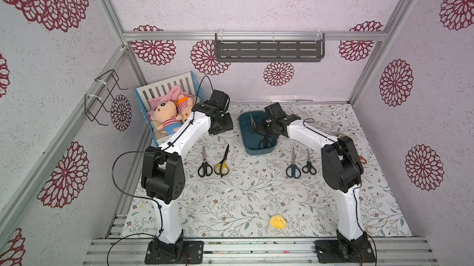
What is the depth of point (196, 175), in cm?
95.2
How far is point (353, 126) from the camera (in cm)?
113.4
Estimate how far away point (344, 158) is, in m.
0.627
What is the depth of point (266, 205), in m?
0.867
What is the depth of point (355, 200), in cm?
59.8
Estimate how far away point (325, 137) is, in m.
0.613
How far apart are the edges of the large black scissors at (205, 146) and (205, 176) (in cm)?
15.4
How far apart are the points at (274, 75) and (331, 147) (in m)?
0.694
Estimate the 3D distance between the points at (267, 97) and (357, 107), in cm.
53.9
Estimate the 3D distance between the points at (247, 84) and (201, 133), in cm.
64.6
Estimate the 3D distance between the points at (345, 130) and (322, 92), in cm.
27.3
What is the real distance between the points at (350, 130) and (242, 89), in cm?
62.8
